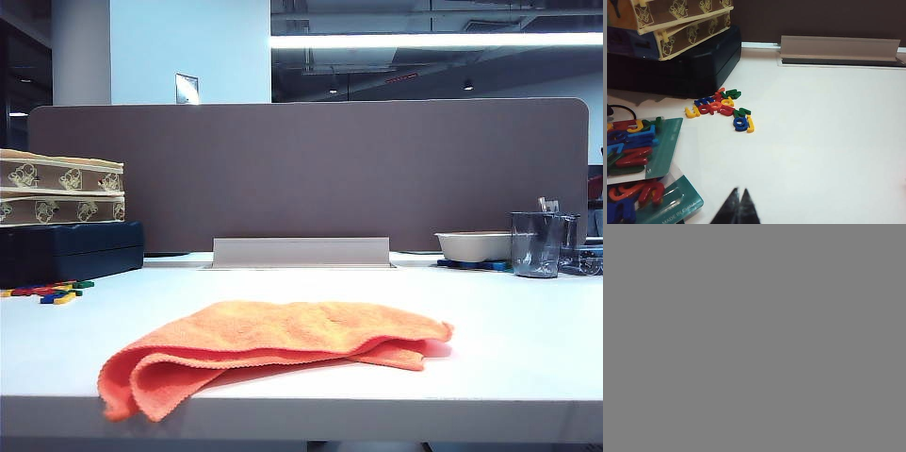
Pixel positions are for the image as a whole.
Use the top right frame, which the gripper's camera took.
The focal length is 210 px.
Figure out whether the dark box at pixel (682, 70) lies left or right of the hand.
left
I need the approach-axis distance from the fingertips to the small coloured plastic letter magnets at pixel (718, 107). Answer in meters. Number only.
0.279
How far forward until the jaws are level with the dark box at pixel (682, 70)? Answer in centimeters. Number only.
30.5
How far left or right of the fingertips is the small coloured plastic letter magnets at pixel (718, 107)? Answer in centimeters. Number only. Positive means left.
7.0
